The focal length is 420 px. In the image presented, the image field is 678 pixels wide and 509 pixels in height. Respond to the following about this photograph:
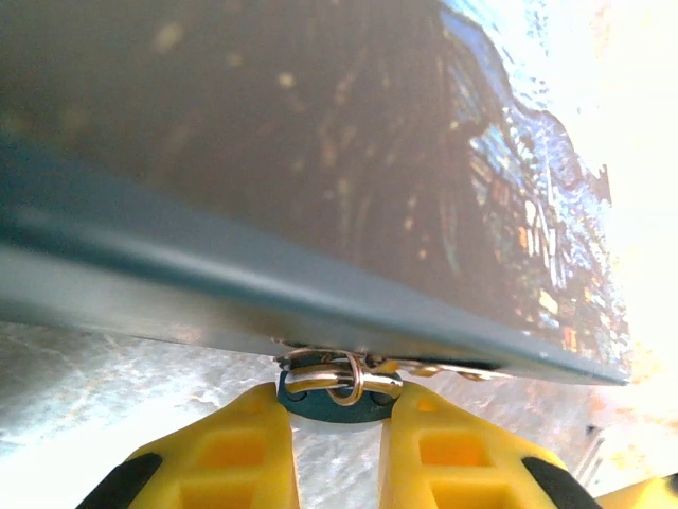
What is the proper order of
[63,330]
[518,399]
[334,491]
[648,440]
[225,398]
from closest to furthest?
[63,330], [225,398], [334,491], [518,399], [648,440]

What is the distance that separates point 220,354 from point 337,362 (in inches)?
2.66

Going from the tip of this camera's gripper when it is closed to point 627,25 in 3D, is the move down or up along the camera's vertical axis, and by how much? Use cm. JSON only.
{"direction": "up", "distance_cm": 31.9}

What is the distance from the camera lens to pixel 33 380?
98mm

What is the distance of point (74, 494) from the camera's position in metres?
0.105

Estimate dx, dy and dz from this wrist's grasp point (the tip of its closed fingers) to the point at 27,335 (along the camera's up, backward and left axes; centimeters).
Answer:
(1.6, -0.3, 7.3)

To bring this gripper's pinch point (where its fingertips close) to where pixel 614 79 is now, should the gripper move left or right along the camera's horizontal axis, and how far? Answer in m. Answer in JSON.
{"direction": "right", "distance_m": 0.353}

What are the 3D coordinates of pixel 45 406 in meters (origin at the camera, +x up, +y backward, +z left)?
(-0.036, -0.100, 0.070)

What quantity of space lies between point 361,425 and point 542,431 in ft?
1.225

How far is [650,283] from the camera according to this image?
1.701 feet

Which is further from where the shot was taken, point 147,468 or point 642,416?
point 642,416

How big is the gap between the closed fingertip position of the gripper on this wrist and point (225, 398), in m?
0.057

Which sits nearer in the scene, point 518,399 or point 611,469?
point 518,399

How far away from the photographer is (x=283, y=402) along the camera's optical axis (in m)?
0.083

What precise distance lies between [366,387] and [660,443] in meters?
0.643

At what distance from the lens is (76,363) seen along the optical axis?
4.08 inches

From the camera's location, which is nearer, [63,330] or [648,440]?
[63,330]

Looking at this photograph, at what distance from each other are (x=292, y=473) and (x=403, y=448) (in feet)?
0.058

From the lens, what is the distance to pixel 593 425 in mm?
575

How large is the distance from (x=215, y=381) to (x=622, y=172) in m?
0.587

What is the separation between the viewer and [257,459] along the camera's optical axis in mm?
70

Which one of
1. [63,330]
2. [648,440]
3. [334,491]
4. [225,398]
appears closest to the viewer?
[63,330]

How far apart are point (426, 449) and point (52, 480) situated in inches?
3.68

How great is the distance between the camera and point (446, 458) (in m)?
0.072

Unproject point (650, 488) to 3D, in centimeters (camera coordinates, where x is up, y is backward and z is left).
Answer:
(-6.7, -12.0, -9.2)

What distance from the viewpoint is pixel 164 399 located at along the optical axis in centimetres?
12.1

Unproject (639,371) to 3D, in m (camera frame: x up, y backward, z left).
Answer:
(-0.151, -0.535, -0.397)
